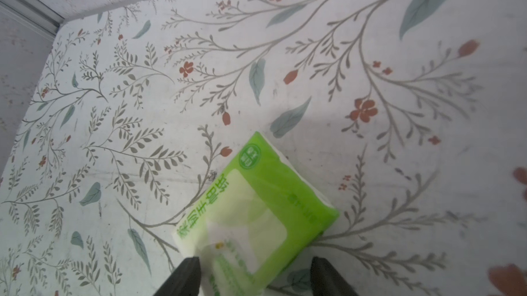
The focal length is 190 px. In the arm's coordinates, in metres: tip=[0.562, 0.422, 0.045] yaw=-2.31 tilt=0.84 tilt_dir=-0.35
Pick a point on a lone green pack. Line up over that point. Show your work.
Lone green pack: pixel (259, 206)
Where the gripper would land: (255, 270)
Gap right in the image: about 0.008 m
Gap up in the image: about 0.027 m
Image right, in the arm's axes = (cos(yaw), sin(yaw)) = (cos(-2.31), sin(-2.31)) = (-0.674, -0.739)
Image up, in the arm's axes = (-sin(yaw), cos(yaw)) = (0.739, -0.674)
Move = gap right * image right + gap up * image up = 0.008 * (-0.674, -0.739) + 0.027 * (0.739, -0.674) = (0.015, -0.024) m
Target = tip + move = (0.562, 0.422) + (0.015, -0.024) = (0.577, 0.398) m
Distance to move = sqrt(0.015^2 + (-0.024)^2) = 0.028 m
Lined up before moving (within 0.02 m)? 0.028 >= 0.02, so no
